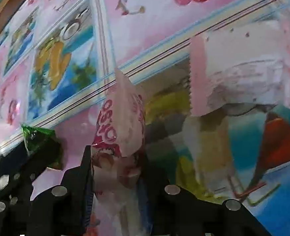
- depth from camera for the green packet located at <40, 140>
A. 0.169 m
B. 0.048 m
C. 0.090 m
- A
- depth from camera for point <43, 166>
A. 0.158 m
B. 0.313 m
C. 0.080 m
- A
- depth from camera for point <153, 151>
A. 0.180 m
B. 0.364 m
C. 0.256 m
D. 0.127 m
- D
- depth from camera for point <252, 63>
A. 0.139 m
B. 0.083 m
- B
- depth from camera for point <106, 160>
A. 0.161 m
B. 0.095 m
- B
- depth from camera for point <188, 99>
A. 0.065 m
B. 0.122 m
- B
